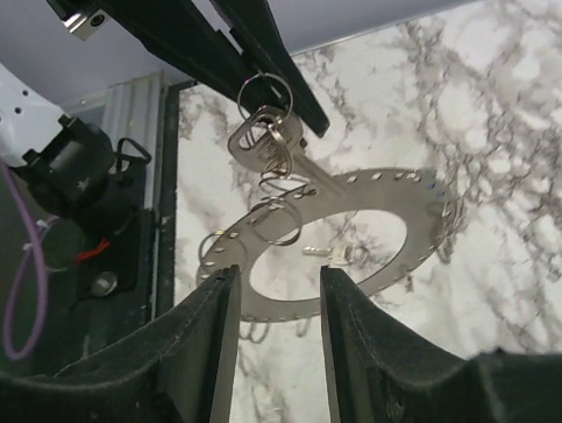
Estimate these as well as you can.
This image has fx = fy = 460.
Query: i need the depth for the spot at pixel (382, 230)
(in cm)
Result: 45.4 cm
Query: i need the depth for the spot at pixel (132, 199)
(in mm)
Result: 559 mm
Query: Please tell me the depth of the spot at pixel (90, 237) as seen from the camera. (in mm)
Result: 537 mm
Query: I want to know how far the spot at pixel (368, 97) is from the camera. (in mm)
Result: 574 mm
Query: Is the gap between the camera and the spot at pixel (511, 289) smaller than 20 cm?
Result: no
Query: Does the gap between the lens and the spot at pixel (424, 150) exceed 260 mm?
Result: yes
